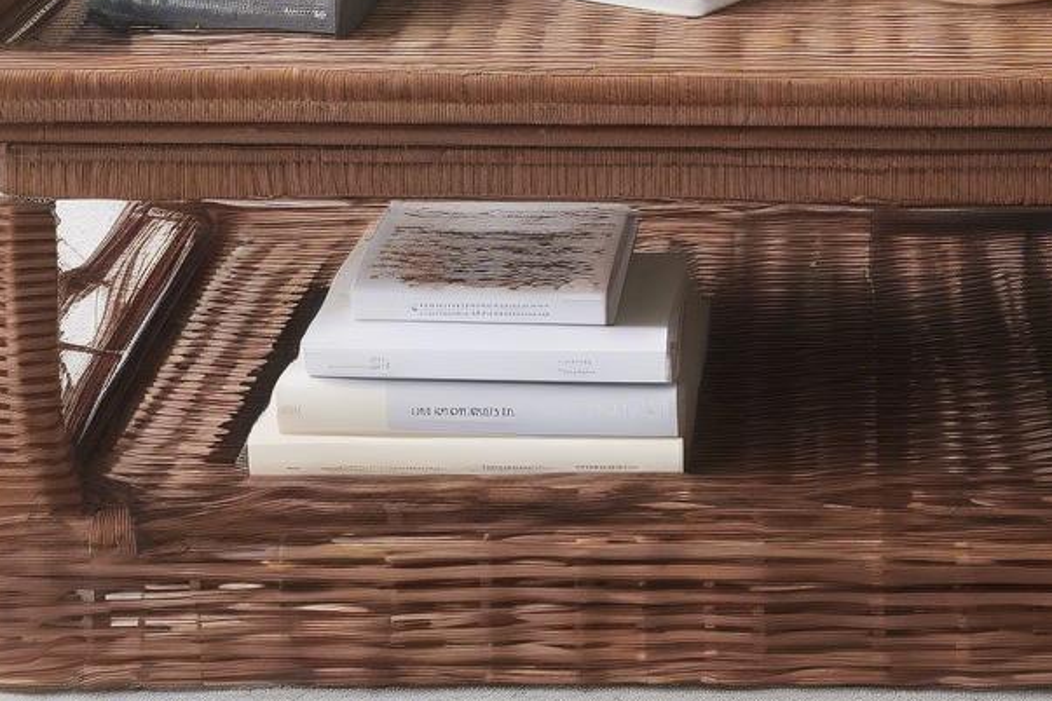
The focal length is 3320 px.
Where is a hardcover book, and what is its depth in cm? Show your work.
Location: (447, 455)
Edge pixels: (246, 452), (683, 455)
Span in pixels = √((683 - 246)² + (455 - 452)²) = 437 px
True span ≈ 26.9 cm
Distance = focal length × true span / span in pixels = 3320 × 26.9 / 437 = 204.4 cm
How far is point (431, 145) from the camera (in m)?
1.96
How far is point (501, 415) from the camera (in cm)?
204.3
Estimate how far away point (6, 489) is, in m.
2.02
